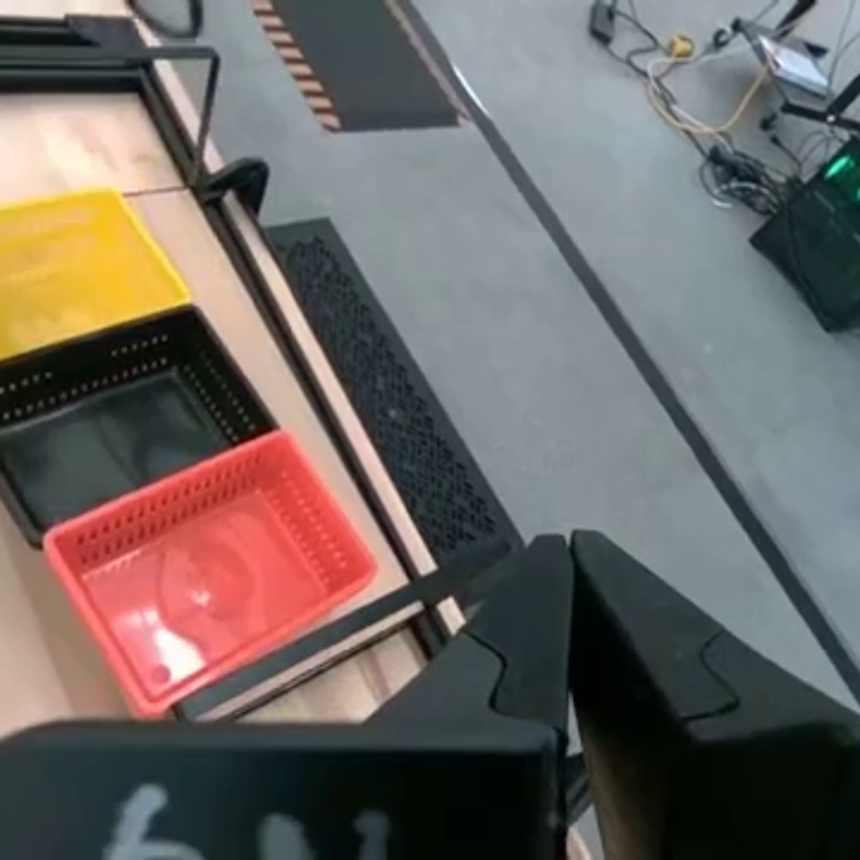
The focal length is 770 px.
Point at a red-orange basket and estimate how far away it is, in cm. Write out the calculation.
Location: (204, 564)
Endpoints: (163, 478), (264, 652)
Apparent size = √((264 - 163)² + (652 - 478)²) = 201 px
Physical size ≈ 11.7 cm
Distance from the camera = focal length · physical size / apparent size = 770 · 11.7 / 201 = 44.8 cm
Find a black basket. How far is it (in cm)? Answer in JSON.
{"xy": [87, 416], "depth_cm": 51.3}
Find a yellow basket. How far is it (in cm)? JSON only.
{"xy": [17, 275], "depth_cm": 53.6}
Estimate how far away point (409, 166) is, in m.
2.156
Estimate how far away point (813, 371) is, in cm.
251.5
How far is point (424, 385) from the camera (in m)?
1.065
